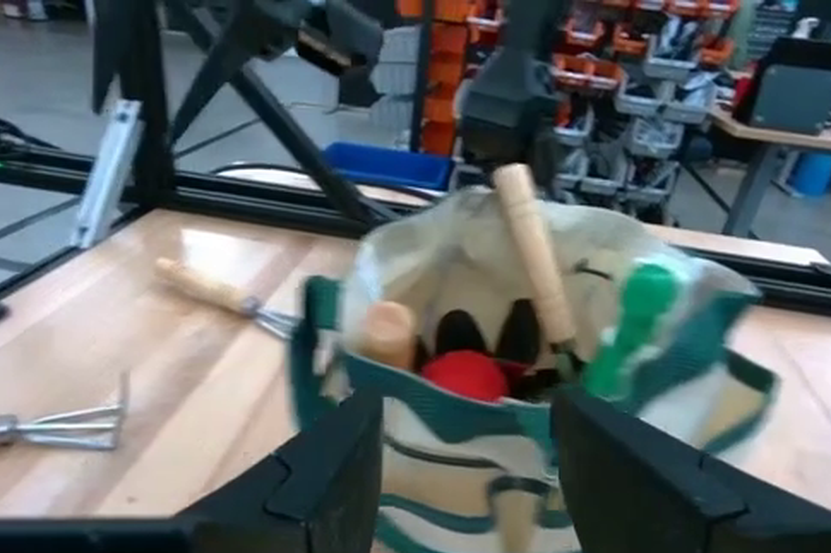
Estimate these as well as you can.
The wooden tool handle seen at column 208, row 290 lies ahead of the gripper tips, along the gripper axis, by 306mm.
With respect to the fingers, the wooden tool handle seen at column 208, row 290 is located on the left.
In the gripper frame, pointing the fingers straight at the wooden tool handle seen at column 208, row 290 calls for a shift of 167mm to the left and 78mm down.
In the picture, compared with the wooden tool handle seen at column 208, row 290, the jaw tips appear lower.
